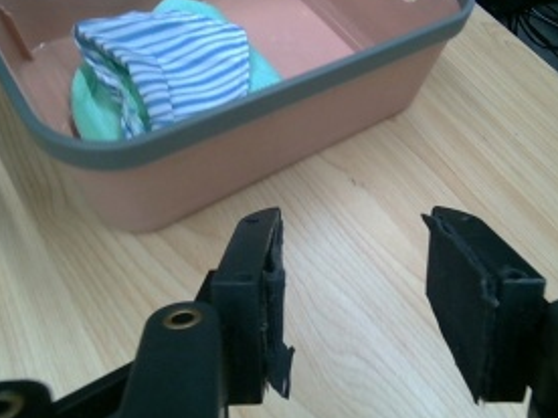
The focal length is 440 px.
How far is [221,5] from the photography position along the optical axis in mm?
373

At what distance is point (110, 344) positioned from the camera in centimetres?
22.9

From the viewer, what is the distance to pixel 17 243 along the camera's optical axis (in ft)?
0.833

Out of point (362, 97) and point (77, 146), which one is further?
point (362, 97)

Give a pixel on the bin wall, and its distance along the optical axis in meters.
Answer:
(296, 99), 0.222 meters

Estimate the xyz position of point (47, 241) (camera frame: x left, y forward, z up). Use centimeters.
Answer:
(12.8, 25.6, -1.8)

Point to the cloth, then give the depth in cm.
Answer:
(164, 61), 30.0 cm

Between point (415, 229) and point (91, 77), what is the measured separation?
9.13 inches

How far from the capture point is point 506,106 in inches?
13.81

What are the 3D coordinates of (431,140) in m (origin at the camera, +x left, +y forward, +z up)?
(-0.115, 0.323, 0.052)

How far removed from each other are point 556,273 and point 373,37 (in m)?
0.229

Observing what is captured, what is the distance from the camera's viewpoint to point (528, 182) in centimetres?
31.0

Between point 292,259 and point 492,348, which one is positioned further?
point 292,259

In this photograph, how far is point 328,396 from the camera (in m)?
0.223

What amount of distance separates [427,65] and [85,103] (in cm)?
22.5

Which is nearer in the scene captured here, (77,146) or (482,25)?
(77,146)

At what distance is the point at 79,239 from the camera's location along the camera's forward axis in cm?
25.8

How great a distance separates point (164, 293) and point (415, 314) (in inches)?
5.60

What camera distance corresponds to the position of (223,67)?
0.969 ft
